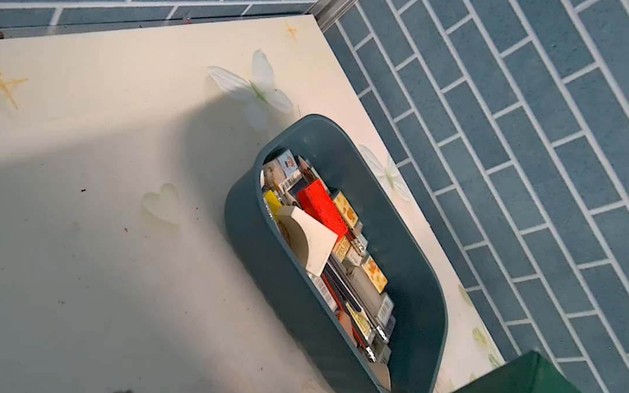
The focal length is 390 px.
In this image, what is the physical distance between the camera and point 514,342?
661 mm

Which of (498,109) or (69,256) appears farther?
(498,109)

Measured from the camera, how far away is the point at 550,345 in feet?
2.082

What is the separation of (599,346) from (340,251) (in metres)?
0.423

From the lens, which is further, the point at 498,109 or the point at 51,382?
the point at 498,109

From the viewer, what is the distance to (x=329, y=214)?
40.2 centimetres

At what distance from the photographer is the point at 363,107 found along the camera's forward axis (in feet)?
2.168

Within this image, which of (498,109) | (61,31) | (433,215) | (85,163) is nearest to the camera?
(85,163)

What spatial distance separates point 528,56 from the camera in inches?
20.64

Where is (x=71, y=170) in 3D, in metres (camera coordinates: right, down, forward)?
(-0.176, -0.017, 0.258)

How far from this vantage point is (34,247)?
8.88 inches

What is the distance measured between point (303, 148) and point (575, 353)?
49.6 cm

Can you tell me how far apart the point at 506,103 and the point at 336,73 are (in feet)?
0.752

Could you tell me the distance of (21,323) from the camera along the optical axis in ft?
0.685

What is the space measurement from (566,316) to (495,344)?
116 mm

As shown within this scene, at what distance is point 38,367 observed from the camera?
0.209m

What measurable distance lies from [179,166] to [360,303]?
8.38 inches

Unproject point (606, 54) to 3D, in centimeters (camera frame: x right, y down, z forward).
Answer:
(32.4, -15.3, 48.9)

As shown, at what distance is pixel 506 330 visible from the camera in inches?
26.04

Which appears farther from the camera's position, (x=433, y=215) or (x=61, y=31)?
(x=433, y=215)

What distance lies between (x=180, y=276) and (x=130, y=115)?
0.133 metres

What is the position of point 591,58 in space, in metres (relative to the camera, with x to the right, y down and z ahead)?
(0.313, -0.152, 0.496)

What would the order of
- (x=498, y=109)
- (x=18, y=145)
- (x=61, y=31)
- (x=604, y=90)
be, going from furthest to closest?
(x=498, y=109)
(x=604, y=90)
(x=61, y=31)
(x=18, y=145)
